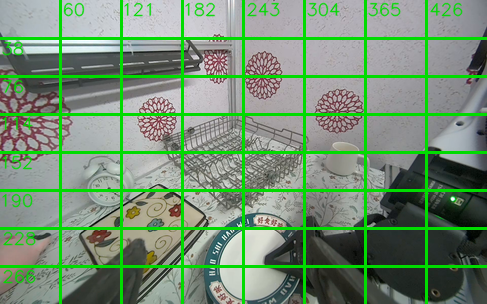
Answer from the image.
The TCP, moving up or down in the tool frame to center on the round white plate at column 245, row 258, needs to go 0.234 m down.
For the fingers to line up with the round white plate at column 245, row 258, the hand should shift 0.034 m to the right.
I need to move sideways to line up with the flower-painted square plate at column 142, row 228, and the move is 0.202 m to the left.
